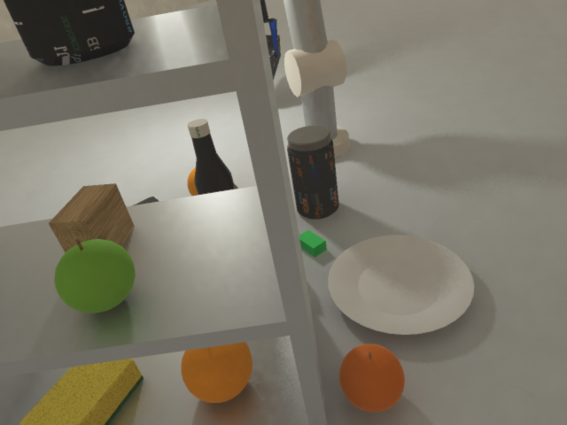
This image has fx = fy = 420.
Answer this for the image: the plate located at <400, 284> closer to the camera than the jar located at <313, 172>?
yes
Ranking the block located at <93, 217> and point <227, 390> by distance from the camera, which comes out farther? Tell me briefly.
Point <227, 390> is deeper.
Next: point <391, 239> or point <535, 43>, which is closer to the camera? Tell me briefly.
Point <391, 239> is nearer.
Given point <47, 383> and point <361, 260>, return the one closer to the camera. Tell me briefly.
That would be point <47, 383>.
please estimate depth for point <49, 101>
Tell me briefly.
The camera is 217 mm from point <49, 101>.
